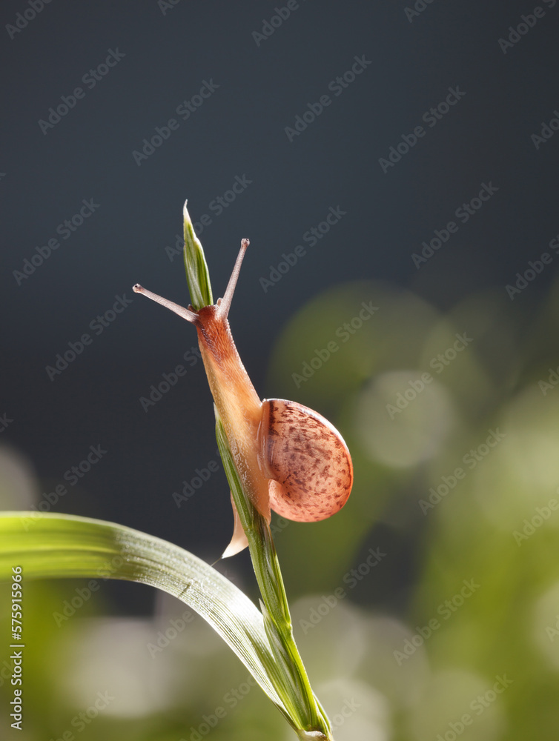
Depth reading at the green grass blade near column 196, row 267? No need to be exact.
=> approximately 72 millimeters
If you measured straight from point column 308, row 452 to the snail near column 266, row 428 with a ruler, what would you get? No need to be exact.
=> approximately 6 millimeters
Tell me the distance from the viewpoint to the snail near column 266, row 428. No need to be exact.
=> approximately 91 millimeters
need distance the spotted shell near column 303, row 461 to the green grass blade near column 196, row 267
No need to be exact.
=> approximately 25 millimeters
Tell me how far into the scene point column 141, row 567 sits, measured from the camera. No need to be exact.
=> approximately 82 millimeters
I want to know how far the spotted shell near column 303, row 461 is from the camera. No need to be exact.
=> approximately 87 millimeters
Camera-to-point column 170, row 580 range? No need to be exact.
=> approximately 82 millimeters
